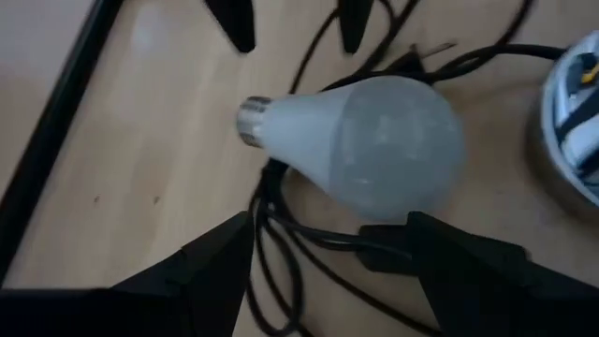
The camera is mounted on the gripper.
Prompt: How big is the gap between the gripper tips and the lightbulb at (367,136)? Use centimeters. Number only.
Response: 3.8

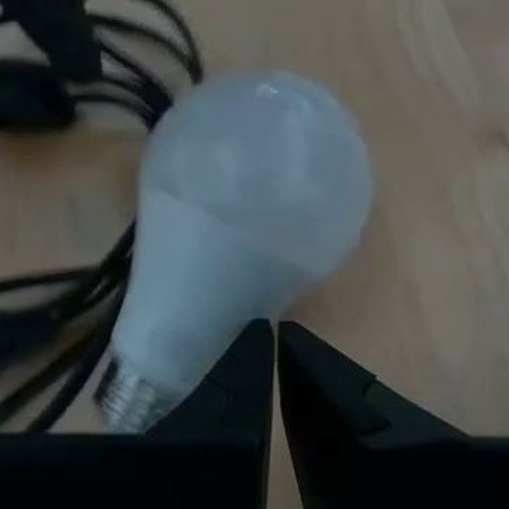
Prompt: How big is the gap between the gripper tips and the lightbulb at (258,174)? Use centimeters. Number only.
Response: 3.8

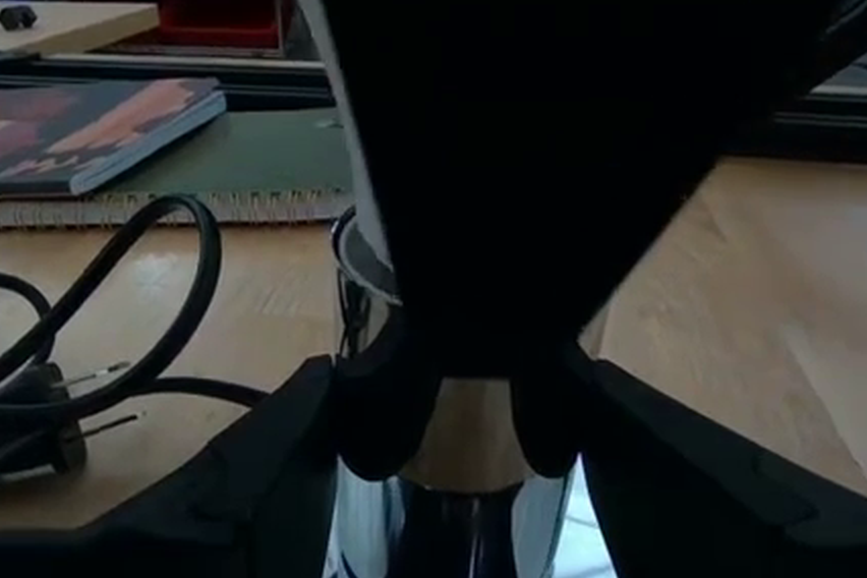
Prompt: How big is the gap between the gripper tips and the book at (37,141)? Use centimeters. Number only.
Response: 28.1

